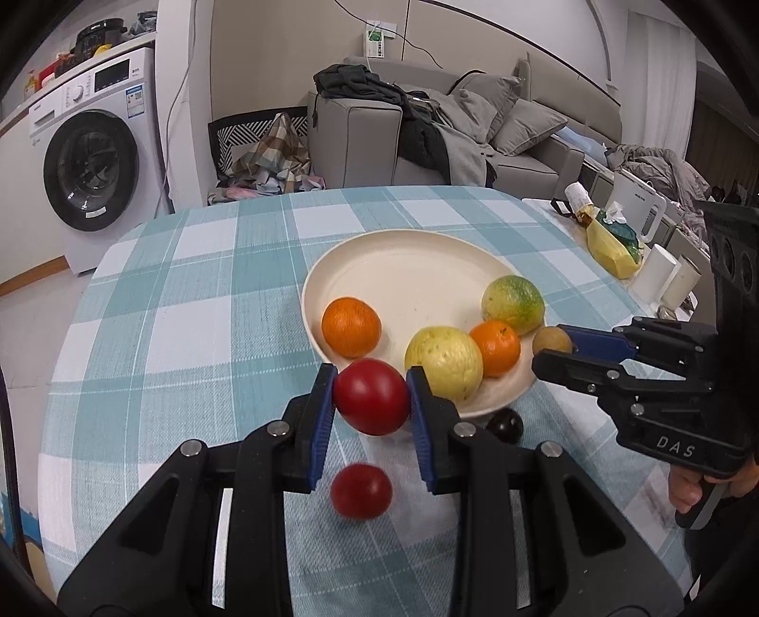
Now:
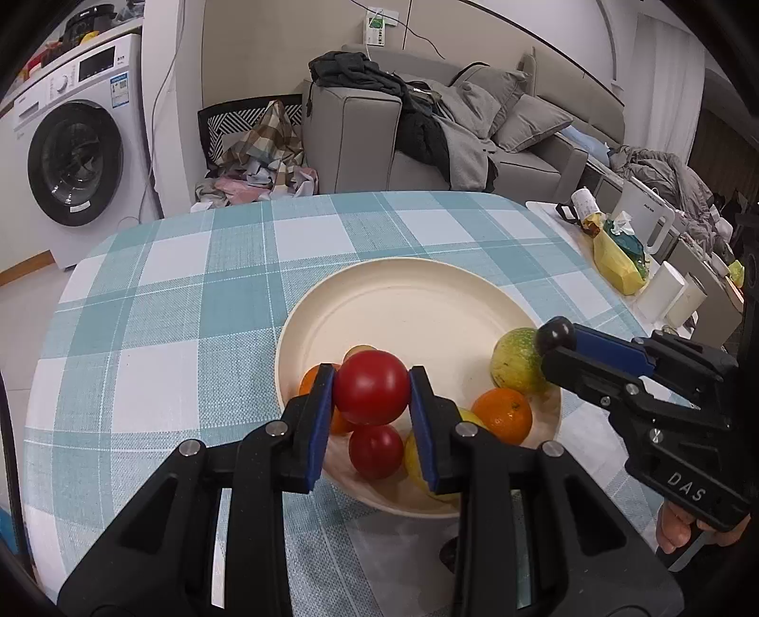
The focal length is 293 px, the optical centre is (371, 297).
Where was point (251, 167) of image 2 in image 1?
[260, 177]
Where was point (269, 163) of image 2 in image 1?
[277, 173]
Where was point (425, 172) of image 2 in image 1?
[427, 176]
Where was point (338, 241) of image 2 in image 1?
[350, 223]
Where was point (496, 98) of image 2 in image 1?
[493, 104]
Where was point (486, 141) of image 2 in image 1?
[485, 145]
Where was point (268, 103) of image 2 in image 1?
[275, 115]
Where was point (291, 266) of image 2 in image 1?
[310, 241]
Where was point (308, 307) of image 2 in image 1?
[327, 264]
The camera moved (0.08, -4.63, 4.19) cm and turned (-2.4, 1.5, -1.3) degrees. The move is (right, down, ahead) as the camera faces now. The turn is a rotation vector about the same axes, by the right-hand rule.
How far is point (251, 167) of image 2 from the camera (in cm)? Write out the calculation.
Same point in image 1: (260, 177)
Lens distortion: too large to triangulate
Estimated depth ≈ 119.2 cm
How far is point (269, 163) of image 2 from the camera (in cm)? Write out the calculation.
Same point in image 1: (277, 173)
Lens distortion: too large to triangulate
Estimated depth ≈ 118.6 cm
